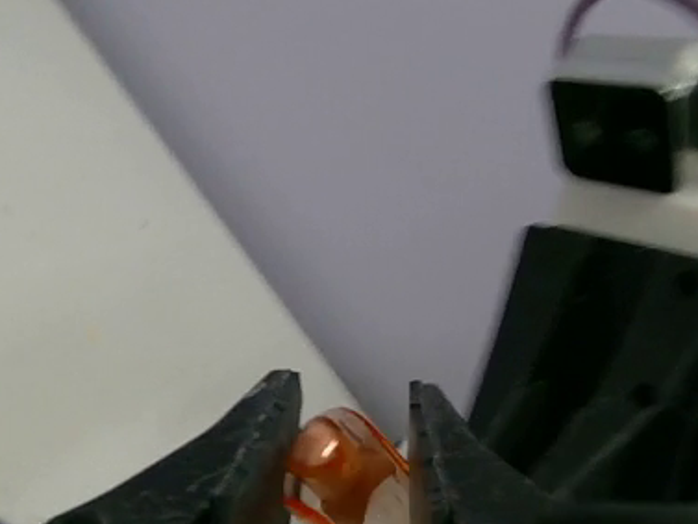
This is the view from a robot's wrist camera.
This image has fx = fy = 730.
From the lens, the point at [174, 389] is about 0.591 m away.
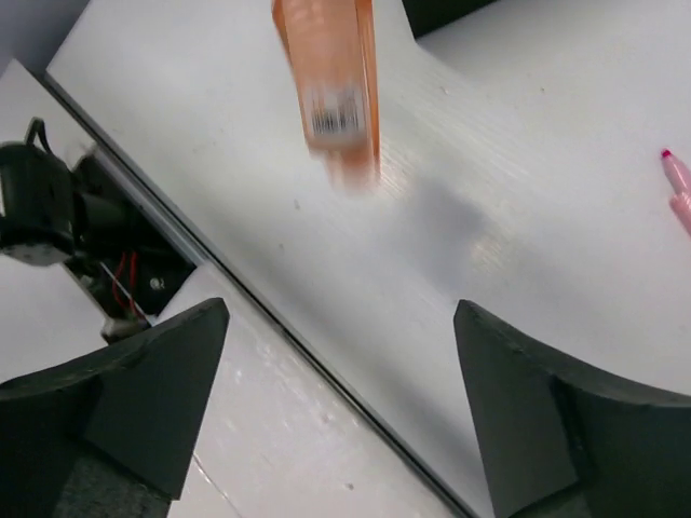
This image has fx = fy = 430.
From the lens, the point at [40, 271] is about 0.484 m away.
